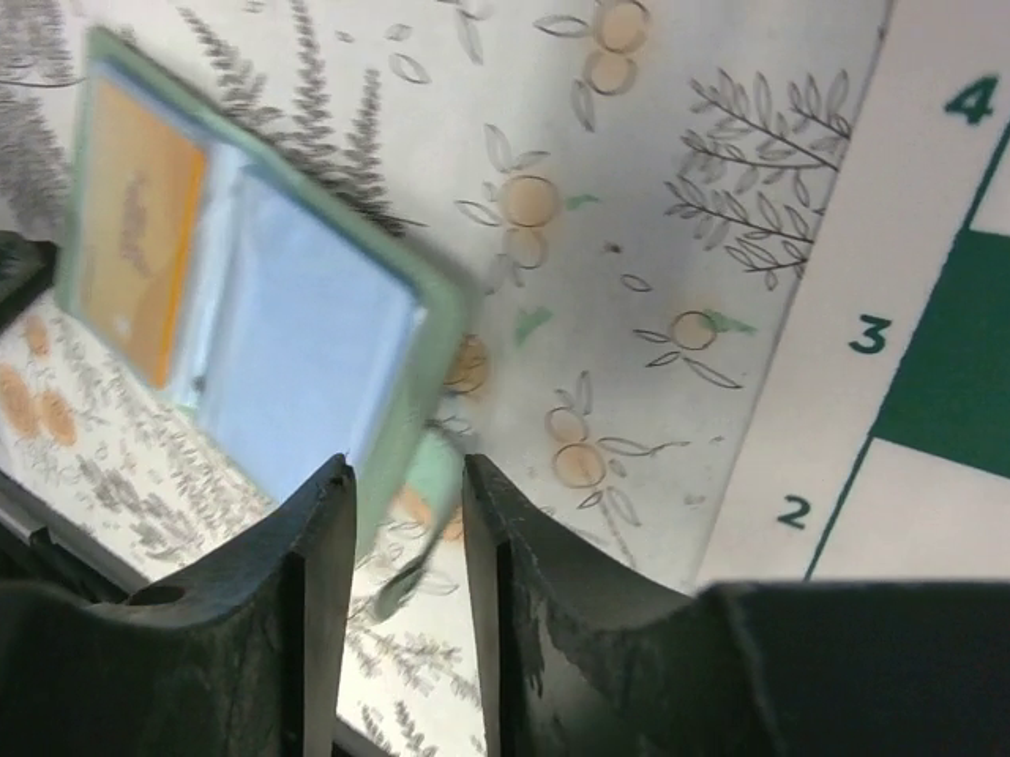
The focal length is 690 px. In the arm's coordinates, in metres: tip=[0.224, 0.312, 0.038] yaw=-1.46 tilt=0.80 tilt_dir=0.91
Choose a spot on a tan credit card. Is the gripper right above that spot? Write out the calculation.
Tan credit card: at (147, 164)
Spot straight below the gripper: (478, 426)
Gap right in the picture ≈ -0.116 m
Gap up in the picture ≈ 0.062 m
Picture right, in the arm's axes = (cos(yaw), sin(yaw)) = (cos(-1.46), sin(-1.46)) = (0.111, -0.994)
Picture up, in the arm's axes = (-sin(yaw), cos(yaw)) = (0.994, 0.111)
Move = gap right × picture right + gap up × picture up = -0.116 × (0.111, -0.994) + 0.062 × (0.994, 0.111) = (0.049, 0.122) m
Goal = tip + move = (0.224, 0.312) + (0.049, 0.122) = (0.273, 0.434) m
Length of the move = √(0.049² + 0.122²) = 0.131 m
Lined up (within 0.02 m)? 0.131 ≥ 0.02, so no
